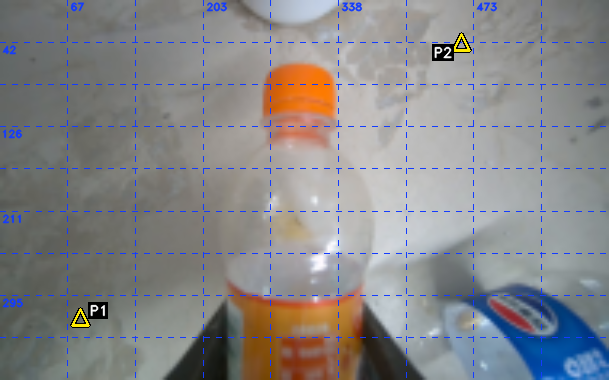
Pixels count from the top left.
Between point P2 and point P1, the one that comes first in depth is point P1.
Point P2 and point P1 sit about 34.9 centimetres from each other.
